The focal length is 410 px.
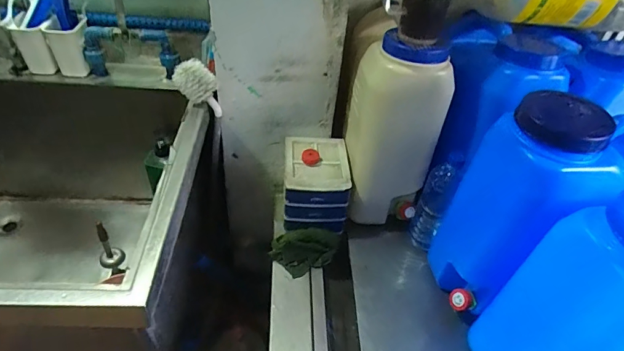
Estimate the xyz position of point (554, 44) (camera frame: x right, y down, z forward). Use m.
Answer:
(0.483, -0.261, 0.816)

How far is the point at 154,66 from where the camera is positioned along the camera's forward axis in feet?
3.298

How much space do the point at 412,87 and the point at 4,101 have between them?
103.8 centimetres

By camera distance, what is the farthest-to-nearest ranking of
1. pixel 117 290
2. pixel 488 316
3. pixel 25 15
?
pixel 25 15 → pixel 488 316 → pixel 117 290

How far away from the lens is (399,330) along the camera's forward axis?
2.542ft

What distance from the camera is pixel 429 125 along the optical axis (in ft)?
2.475

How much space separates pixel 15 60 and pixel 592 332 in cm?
126.1

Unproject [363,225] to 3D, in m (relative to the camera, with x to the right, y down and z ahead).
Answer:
(0.116, 0.113, 0.919)

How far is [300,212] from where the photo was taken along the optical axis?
868mm

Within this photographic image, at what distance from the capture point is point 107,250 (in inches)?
35.37

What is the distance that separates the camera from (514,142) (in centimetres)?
60.0

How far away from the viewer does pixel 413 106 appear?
2.357 ft

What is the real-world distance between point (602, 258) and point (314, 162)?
20.84 inches

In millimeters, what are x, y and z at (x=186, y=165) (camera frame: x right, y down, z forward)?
(-225, -18, 729)

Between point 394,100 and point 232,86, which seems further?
point 232,86

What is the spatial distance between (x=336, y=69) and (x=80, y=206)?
2.810ft

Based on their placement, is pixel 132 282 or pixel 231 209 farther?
pixel 231 209

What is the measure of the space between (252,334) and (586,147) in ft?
2.984

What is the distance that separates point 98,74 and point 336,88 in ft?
2.078

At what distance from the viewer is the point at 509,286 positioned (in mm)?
632

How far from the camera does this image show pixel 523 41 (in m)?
0.812

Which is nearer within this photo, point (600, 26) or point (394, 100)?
point (394, 100)

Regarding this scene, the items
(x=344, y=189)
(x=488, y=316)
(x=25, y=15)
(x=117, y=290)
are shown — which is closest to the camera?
(x=117, y=290)
